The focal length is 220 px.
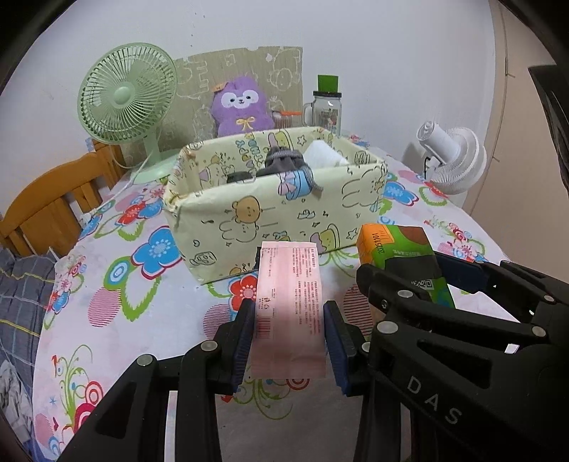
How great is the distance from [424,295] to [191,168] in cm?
27.0

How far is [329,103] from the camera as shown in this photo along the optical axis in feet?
1.456

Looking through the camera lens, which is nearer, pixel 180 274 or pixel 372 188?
pixel 372 188

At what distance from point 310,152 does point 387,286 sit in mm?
207

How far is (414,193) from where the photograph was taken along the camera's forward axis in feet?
1.091

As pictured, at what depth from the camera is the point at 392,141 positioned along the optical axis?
69.8cm

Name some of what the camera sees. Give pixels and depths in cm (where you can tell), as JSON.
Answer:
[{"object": "wooden chair", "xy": [42, 202]}, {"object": "green desk fan", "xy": [126, 97]}, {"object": "grey drawstring pouch", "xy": [280, 162], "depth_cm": 20.2}, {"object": "cartoon-print fabric storage box", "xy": [277, 216], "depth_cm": 17.0}, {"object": "purple plush toy", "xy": [242, 106], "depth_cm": 42.8}, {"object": "flat pink packet", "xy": [289, 305], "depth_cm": 12.0}]

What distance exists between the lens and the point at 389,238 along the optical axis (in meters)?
0.129

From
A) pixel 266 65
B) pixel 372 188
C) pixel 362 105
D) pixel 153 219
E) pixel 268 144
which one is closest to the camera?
pixel 372 188

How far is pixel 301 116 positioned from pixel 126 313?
22.39 inches

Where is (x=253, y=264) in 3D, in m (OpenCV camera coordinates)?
(-0.032, 0.015, 0.204)

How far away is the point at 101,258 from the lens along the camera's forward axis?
0.774 feet

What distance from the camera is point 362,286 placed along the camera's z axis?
12.5 cm

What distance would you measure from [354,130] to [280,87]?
292 millimetres

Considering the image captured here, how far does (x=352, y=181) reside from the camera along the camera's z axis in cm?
17.1

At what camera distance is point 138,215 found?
0.310m

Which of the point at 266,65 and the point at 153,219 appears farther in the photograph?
the point at 266,65

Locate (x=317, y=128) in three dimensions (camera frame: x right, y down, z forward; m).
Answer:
(0.043, -0.172, 0.278)
